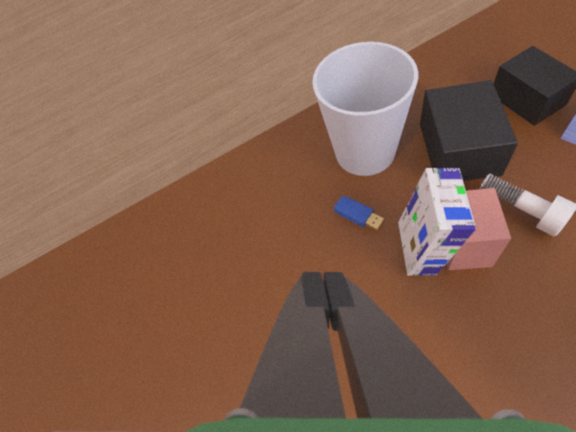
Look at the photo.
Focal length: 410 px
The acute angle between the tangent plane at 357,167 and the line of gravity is 8 degrees.
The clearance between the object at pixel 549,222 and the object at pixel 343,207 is 0.087 m.
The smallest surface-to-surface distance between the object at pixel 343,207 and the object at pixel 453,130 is 0.063 m.
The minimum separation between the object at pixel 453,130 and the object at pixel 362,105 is 0.023 m.
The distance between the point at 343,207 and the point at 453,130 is 0.114 m.
